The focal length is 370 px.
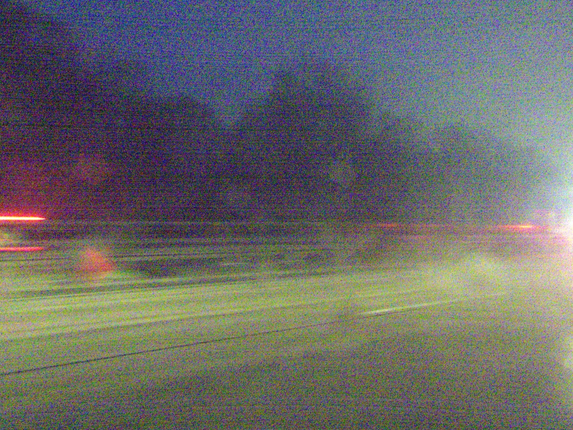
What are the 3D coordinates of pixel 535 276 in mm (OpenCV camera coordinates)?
(6380, 1523, 9335)

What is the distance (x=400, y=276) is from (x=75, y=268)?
768 cm

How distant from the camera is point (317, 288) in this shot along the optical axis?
24.9 ft

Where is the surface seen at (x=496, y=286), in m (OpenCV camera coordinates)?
(4.69, 1.53, 8.16)

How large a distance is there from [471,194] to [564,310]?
39503 millimetres

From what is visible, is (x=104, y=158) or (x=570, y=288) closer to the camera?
(x=570, y=288)

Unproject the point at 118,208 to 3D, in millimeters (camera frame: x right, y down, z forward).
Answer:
(-22311, -849, 49583)

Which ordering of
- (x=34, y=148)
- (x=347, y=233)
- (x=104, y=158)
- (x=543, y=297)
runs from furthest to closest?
1. (x=104, y=158)
2. (x=34, y=148)
3. (x=347, y=233)
4. (x=543, y=297)

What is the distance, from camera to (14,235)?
31.6 ft

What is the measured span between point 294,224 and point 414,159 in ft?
144

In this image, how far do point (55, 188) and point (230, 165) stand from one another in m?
20.7

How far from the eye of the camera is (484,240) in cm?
1632

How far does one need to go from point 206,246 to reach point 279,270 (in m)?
2.09

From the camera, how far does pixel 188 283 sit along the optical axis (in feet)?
26.7

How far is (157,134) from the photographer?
6474 centimetres

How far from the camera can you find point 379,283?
8.22 metres

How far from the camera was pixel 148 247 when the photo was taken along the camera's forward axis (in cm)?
929

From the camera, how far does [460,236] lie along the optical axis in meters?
15.4

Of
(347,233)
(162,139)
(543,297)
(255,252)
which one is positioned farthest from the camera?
(162,139)

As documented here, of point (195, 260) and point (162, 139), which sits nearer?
point (195, 260)

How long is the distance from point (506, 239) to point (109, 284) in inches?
669

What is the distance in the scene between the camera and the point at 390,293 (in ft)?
23.6

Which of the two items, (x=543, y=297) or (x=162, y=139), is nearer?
(x=543, y=297)
